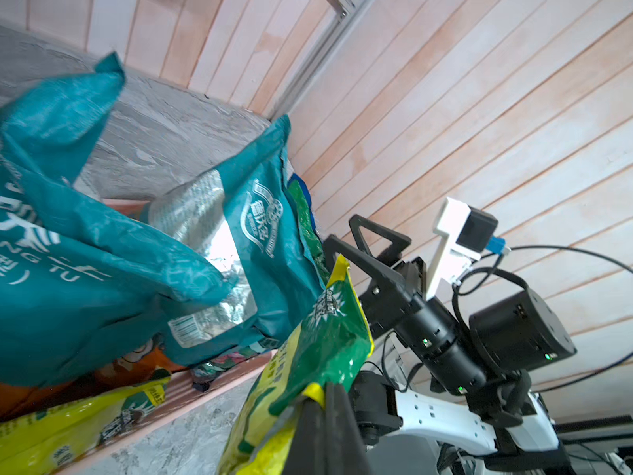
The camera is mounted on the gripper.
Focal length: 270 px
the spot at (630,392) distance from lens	19 inches.
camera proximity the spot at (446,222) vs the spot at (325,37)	The spot at (446,222).
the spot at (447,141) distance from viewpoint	25 inches.
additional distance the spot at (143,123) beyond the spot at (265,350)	9 inches.
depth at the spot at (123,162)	18 inches.
